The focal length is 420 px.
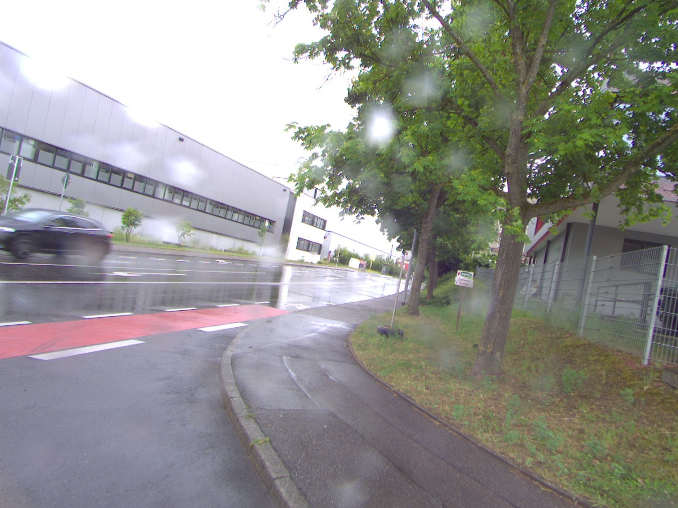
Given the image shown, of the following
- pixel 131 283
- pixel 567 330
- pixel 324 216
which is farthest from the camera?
pixel 324 216

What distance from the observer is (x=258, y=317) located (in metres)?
10.7

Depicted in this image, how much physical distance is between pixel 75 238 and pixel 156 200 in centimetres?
2201

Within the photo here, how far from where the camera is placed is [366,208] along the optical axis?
23.0 ft

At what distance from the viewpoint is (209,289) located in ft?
47.6

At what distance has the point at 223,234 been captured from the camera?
44.0 m

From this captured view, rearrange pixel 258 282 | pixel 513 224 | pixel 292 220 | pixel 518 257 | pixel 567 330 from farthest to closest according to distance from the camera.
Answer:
pixel 292 220 → pixel 258 282 → pixel 567 330 → pixel 518 257 → pixel 513 224

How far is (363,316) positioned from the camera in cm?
1384

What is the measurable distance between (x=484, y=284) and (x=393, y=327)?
567 inches

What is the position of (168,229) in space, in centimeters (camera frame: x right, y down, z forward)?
(-1483, -205, 3787)

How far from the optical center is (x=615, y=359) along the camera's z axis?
564 cm

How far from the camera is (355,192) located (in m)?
7.95

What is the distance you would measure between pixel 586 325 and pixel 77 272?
521 inches

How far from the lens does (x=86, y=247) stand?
15541mm

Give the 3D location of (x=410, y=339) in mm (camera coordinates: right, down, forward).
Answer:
(1650, 1877, 9415)

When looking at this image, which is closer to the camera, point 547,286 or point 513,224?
point 513,224

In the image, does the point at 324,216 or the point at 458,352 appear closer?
the point at 458,352

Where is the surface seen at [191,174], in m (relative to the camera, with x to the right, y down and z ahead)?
(-13.21, -6.88, 38.89)

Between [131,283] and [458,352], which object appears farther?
[131,283]

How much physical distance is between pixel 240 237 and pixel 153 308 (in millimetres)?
37890

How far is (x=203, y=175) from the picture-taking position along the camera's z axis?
40.3 metres

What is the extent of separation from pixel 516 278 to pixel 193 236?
3822 cm

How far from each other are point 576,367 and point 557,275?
4364 millimetres
